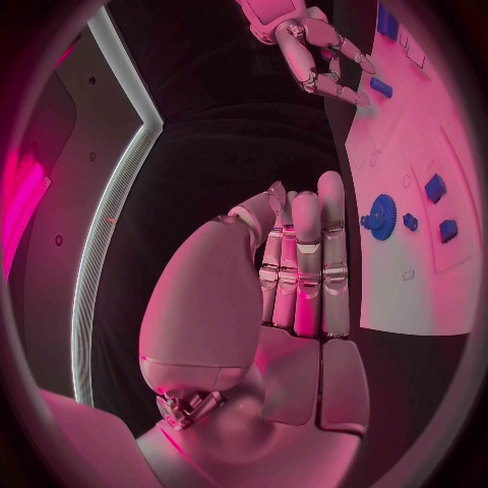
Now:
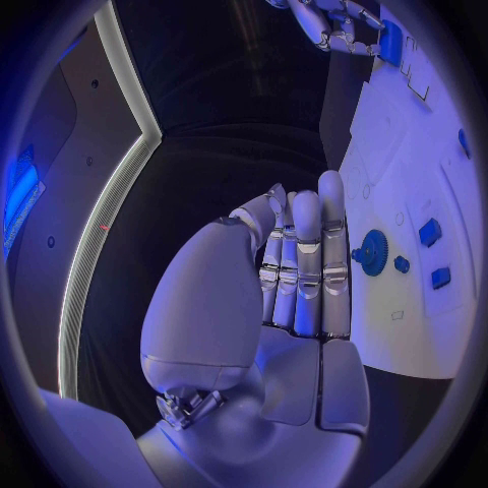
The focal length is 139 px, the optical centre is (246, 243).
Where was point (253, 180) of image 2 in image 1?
[259, 158]
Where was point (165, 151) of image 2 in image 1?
[167, 139]
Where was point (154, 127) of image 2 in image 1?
[154, 116]
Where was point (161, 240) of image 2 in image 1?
[168, 225]
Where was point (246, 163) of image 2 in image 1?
[251, 142]
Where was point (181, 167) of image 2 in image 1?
[185, 152]
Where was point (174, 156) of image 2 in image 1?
[177, 142]
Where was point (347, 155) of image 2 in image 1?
[352, 126]
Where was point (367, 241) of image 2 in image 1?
[376, 206]
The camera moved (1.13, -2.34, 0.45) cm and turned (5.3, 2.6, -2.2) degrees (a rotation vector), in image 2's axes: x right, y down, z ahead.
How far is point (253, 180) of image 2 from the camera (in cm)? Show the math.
Match in image 1: (259, 158)
Lens distortion: too large to triangulate
Estimated depth ≈ 74.6 cm
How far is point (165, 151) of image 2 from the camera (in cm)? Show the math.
Match in image 1: (167, 139)
Lens distortion: too large to triangulate
Estimated depth ≈ 114.2 cm
